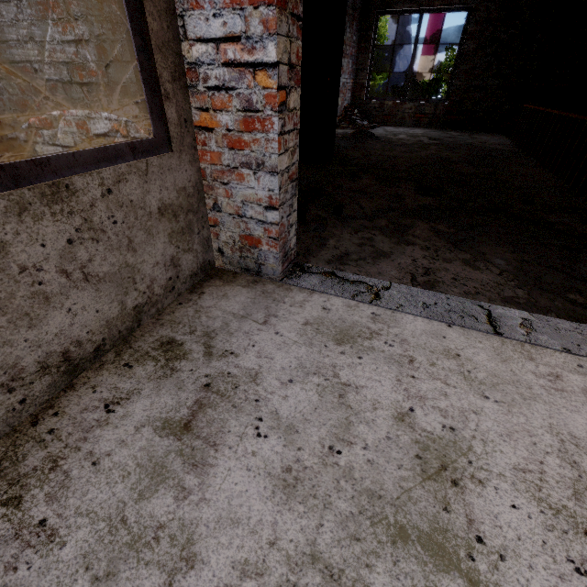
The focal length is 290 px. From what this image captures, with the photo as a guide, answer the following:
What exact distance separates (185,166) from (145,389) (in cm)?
119

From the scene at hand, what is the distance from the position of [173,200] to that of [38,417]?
1.17 metres

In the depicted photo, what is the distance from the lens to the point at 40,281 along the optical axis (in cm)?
111

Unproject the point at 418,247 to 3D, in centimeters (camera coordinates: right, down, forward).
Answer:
(105, -39, 246)

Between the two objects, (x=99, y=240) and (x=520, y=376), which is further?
(x=520, y=376)

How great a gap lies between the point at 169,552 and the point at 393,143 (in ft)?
25.9

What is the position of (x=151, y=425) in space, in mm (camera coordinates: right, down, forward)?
(-560, 520, 1159)

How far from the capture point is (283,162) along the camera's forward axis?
64.2 inches

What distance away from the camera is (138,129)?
5.87ft

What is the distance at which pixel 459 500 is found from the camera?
0.97 m

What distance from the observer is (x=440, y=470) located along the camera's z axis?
1041 millimetres

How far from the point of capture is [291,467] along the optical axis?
104cm

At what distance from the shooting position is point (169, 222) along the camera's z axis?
1.64 meters

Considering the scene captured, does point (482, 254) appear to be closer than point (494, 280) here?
No

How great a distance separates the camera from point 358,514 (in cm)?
93

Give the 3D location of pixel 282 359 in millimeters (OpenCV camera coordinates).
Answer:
(-52, 327, 1445)

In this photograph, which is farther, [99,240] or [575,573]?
[99,240]

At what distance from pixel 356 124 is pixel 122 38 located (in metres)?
8.96

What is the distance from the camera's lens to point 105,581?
2.61ft

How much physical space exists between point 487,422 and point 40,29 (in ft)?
10.1

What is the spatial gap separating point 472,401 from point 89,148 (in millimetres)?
1923

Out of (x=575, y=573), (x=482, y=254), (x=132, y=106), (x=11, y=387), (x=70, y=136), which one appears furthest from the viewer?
(x=482, y=254)

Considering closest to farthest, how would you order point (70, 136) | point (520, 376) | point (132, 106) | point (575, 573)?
point (575, 573)
point (520, 376)
point (132, 106)
point (70, 136)
